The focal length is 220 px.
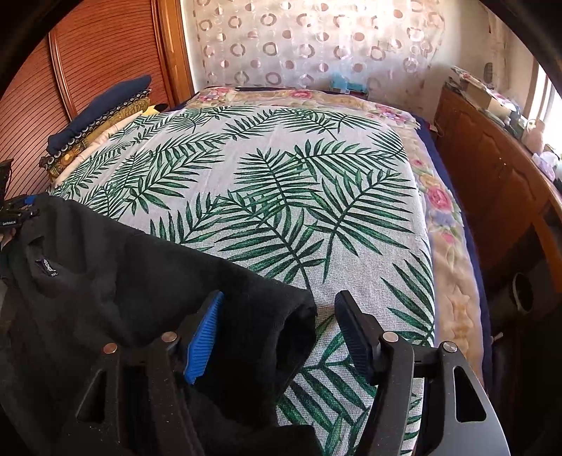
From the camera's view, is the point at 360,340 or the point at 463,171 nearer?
the point at 360,340

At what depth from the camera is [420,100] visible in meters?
1.330

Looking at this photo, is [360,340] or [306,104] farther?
[306,104]

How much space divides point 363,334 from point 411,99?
2114mm

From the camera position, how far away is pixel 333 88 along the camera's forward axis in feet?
4.711

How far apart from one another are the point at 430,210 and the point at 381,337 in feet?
2.192

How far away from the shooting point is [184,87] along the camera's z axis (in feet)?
5.362

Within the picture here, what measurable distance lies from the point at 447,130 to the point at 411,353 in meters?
1.965

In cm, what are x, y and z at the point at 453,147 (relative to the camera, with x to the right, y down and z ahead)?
(129.9, -69.9, 114.9)

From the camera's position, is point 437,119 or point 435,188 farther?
point 437,119

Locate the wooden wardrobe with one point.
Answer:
[88,63]

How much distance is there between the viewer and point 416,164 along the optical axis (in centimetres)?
70.6

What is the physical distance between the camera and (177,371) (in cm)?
5.9

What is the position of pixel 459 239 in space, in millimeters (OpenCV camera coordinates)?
(535, -2, 496)

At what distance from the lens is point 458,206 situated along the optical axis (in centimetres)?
58.0

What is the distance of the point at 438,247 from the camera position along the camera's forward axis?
48.3 cm

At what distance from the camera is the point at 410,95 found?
1.337 m

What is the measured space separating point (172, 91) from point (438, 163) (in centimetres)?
154.7
